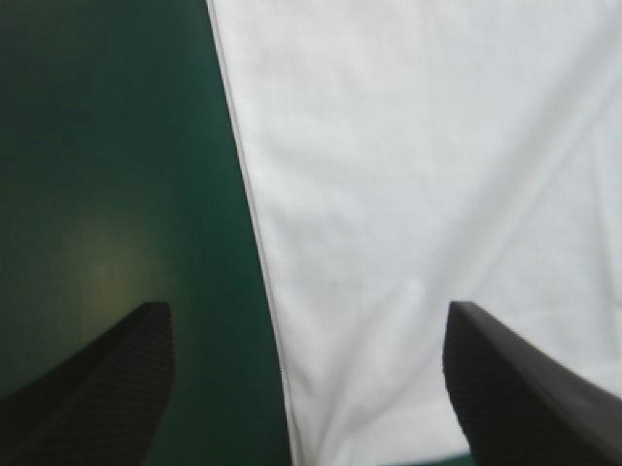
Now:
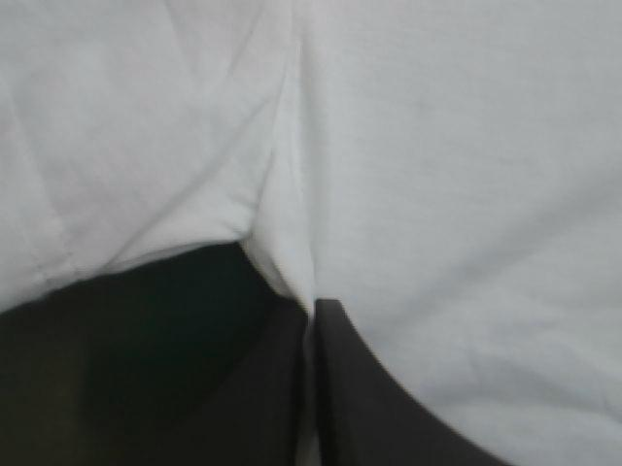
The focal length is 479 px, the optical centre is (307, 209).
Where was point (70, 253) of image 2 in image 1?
out of view
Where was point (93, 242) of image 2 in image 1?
out of view
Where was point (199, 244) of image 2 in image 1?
out of view
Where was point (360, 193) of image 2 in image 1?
out of view
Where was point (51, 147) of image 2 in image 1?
out of view
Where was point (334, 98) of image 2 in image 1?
out of view
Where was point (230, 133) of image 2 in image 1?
out of view
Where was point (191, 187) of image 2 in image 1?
out of view
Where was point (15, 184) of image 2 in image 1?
out of view
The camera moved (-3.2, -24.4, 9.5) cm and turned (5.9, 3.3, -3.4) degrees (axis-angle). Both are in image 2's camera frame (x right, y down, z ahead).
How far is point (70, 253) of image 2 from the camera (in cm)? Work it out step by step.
In image 1: out of view, so can't triangulate
Depth: about 12.4 cm
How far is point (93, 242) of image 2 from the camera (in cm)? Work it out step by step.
In image 1: out of view, so can't triangulate
Depth: about 12.5 cm
